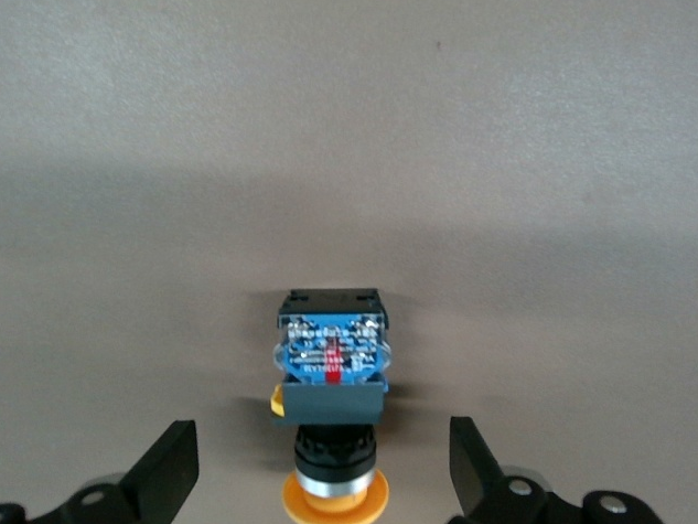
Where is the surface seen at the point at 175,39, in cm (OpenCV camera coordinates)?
(-5.6, -7.2, 13.9)

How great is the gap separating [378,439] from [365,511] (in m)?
0.03

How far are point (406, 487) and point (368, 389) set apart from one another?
0.224 feet

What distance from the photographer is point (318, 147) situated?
0.15 meters

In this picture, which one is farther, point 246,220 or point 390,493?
point 390,493

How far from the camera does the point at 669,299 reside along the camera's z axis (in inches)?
6.24

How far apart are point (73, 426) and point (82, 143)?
111 mm

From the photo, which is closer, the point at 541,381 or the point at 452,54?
the point at 452,54

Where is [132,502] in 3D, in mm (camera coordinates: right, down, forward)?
(-55, 62, 108)

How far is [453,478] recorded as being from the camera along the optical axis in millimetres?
143

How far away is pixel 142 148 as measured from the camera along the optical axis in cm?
14.7

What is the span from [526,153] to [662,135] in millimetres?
47

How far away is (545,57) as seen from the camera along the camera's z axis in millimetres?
140

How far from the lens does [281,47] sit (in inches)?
5.50

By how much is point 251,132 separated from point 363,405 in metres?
0.10

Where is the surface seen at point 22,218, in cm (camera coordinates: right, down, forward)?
(-11.6, -1.5, 15.2)

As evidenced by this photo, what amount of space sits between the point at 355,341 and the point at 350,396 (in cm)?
1.9

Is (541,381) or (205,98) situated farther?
(541,381)

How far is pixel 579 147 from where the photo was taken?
0.15m

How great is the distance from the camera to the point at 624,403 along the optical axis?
168 mm

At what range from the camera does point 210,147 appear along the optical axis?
5.77 inches
